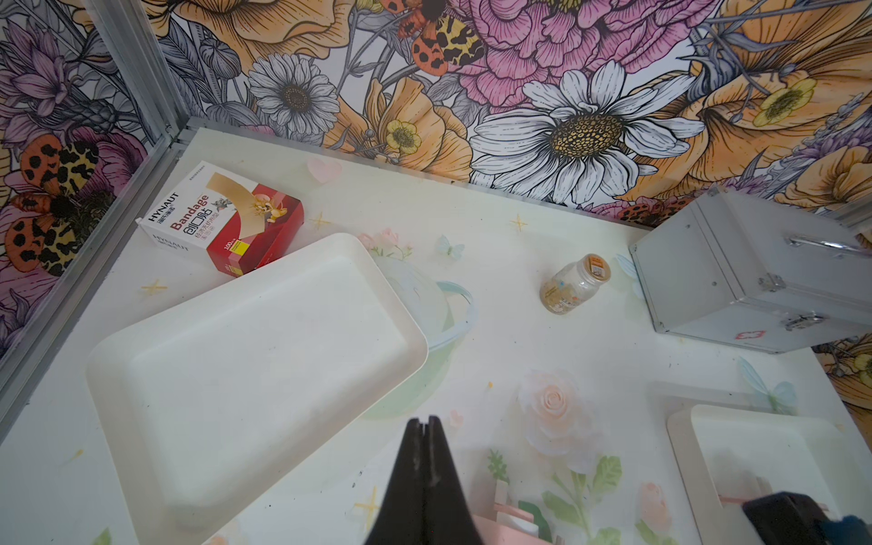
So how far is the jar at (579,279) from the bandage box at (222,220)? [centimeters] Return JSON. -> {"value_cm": 44.5}
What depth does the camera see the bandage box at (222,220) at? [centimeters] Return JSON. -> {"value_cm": 35.3}
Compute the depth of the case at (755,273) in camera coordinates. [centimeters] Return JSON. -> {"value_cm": 37.9}
